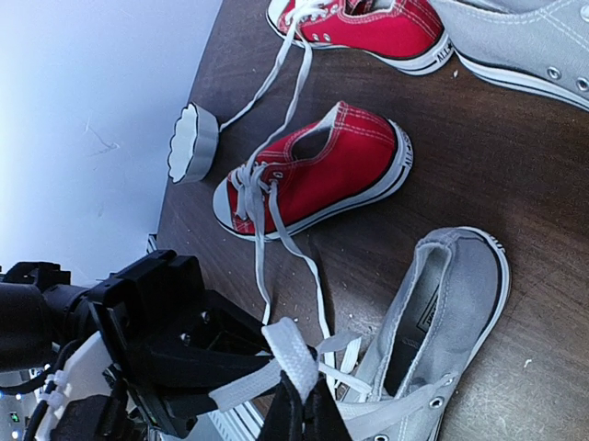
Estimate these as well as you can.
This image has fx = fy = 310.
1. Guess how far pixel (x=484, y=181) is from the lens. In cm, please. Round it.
Roughly 18 cm from the viewpoint.
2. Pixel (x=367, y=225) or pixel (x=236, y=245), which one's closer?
Pretty sure it's pixel (x=367, y=225).
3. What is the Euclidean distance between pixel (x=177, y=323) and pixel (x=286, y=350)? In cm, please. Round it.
Approximately 8 cm.
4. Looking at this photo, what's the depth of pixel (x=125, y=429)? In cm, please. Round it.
Estimated at 10 cm.
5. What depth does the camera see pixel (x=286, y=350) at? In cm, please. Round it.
Pixel (x=286, y=350) sits about 9 cm away.
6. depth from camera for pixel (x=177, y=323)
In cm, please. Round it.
Roughly 15 cm.
